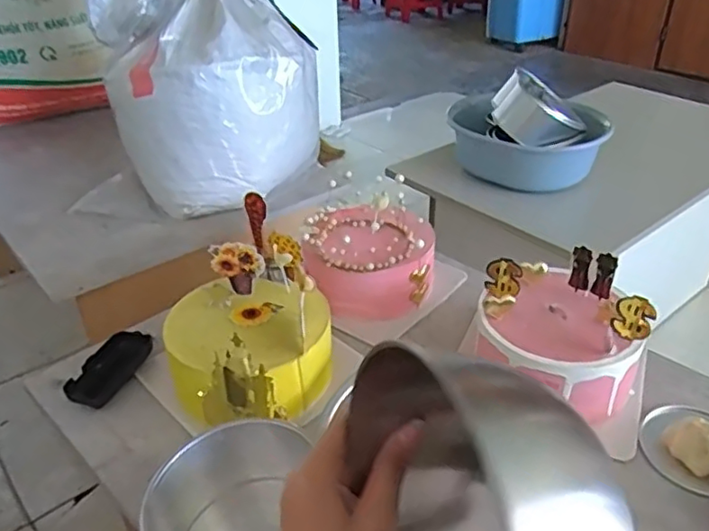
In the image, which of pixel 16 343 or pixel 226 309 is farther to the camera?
pixel 16 343

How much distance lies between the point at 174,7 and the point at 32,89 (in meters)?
0.575

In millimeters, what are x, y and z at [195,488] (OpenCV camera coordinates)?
(-141, 199, 556)

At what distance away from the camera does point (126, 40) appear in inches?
40.47

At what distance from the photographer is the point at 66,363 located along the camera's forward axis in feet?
2.439

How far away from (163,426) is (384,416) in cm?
42.3

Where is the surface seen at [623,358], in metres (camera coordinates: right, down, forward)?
(0.273, 0.095, 0.612)

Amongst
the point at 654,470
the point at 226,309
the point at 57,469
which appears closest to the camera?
the point at 654,470

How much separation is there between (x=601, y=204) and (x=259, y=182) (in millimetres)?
1064

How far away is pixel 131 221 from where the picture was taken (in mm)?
1065

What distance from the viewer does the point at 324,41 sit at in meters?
2.484

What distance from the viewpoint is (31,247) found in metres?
0.989

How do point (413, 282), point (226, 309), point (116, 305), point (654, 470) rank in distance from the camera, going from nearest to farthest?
point (654, 470)
point (226, 309)
point (413, 282)
point (116, 305)

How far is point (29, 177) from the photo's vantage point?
120.0cm

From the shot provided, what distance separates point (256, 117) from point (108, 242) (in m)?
0.312

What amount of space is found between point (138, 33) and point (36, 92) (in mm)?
519

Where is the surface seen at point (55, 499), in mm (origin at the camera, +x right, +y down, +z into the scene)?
(-548, 431, 1154)

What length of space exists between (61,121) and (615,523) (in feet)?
4.915

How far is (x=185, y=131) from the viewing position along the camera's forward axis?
0.990 meters

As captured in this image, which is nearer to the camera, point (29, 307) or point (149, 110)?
point (149, 110)

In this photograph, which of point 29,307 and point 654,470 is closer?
point 654,470

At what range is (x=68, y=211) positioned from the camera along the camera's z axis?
1088 mm

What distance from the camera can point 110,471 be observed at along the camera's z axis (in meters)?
0.618
